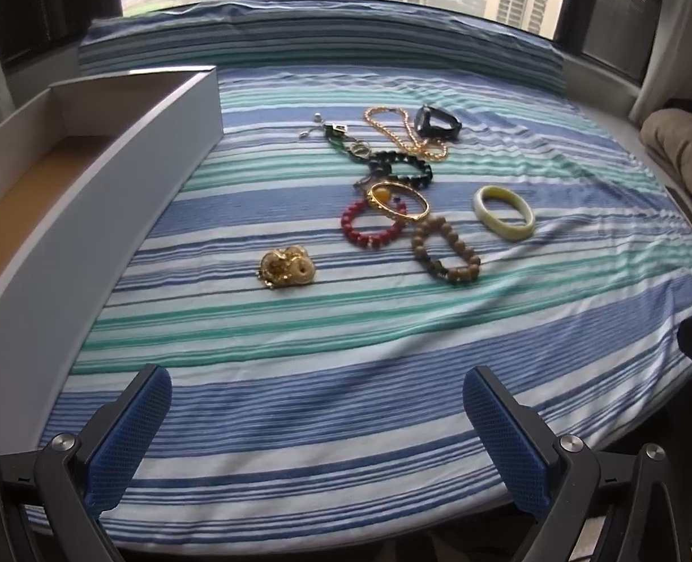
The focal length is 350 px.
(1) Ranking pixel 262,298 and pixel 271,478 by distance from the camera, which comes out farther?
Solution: Pixel 262,298
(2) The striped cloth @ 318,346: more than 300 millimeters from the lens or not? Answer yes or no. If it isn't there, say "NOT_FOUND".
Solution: No
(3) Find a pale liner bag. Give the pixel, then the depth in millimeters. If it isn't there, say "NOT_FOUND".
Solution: NOT_FOUND
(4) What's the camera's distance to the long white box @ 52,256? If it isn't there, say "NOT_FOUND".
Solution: 175 millimeters
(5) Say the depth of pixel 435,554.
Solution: 254 millimeters
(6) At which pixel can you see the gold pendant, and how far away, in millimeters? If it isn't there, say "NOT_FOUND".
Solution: 286,266, 281 millimeters
